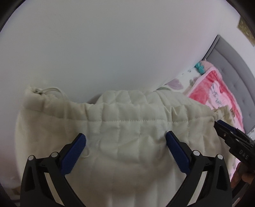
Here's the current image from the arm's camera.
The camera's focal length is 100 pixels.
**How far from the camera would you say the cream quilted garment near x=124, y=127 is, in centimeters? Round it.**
12cm

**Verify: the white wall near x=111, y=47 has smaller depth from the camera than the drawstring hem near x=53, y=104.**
no

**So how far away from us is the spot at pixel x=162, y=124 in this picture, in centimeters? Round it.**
12cm

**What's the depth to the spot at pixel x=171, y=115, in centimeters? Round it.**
13cm

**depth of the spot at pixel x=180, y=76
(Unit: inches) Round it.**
25in

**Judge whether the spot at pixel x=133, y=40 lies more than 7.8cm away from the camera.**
yes

